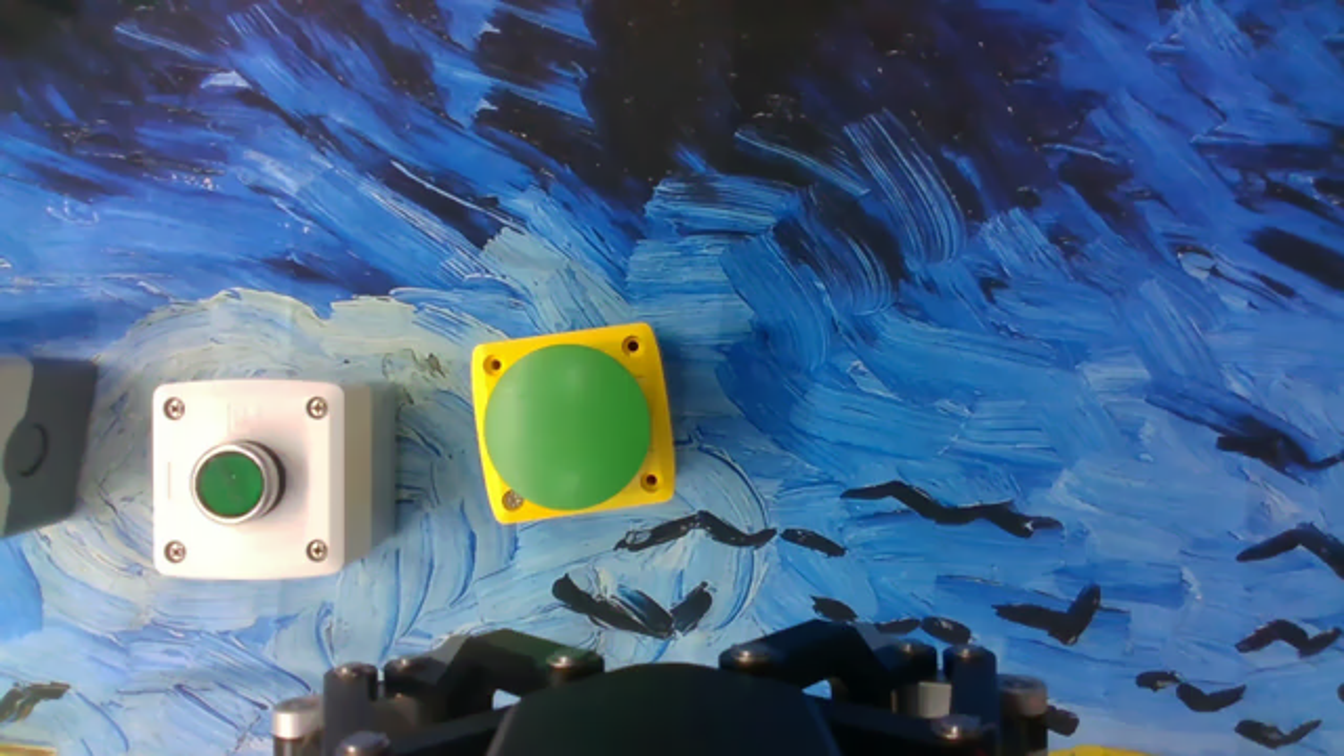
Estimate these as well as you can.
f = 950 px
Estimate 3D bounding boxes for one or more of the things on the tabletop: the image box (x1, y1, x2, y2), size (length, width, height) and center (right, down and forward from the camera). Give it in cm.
- white push button box: [151, 380, 397, 580]; [7.3, 7.2, 8.4]; [-15.4, 3.7, 38.1] cm

